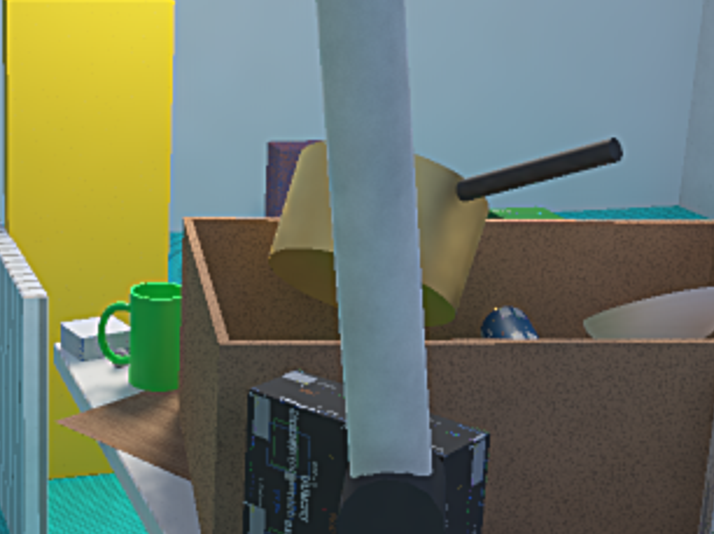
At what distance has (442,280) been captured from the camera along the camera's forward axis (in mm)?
1404

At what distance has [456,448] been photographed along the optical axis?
1.03 m

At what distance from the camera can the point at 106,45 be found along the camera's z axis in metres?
2.79

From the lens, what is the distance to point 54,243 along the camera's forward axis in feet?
9.40

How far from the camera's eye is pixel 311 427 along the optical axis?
3.541ft

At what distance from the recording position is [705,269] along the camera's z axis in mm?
1672

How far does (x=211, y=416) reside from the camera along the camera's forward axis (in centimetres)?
124.0

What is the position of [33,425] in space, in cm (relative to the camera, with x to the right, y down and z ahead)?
(-56.9, 28.0, 254.7)

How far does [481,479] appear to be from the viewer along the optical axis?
1.06 m

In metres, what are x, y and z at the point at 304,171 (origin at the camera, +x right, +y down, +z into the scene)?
(-0.052, -0.094, 1.445)

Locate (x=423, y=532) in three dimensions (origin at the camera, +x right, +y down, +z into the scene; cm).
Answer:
(4.1, 16.7, 92.7)

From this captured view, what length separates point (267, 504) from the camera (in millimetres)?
1122
